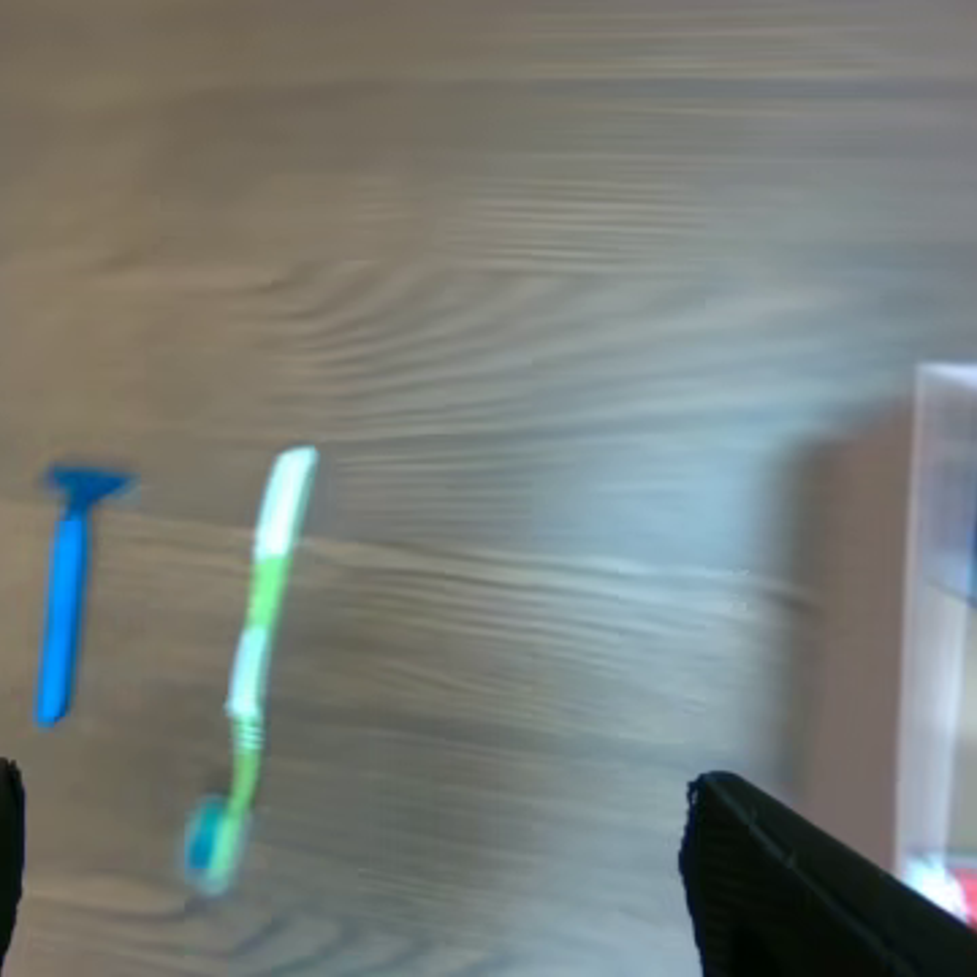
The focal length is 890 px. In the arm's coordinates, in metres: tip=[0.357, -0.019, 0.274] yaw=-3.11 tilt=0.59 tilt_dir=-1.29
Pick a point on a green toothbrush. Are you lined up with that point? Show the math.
Green toothbrush: at (215, 837)
Going straight down, the gripper lands at: (466, 647)
Offset right in the image ≈ -0.108 m
Offset up in the image ≈ -0.083 m
Image right, in the arm's axes = (cos(yaw), sin(yaw)) = (cos(-3.11), sin(-3.11)) = (-1.000, -0.032)
Image up, in the arm's axes = (-sin(yaw), cos(yaw)) = (0.032, -1.000)
Move = offset right * image right + offset up * image up = -0.108 * (-1.000, -0.032) + (-0.083) * (0.032, -1.000) = (0.105, 0.086) m
Target = tip + move = (0.357, -0.019) + (0.105, 0.086) = (0.462, 0.067) m
Length of the move = sqrt(0.105^2 + 0.086^2) = 0.136 m
Lined up (within 0.02 m)? 0.136 >= 0.02, so no
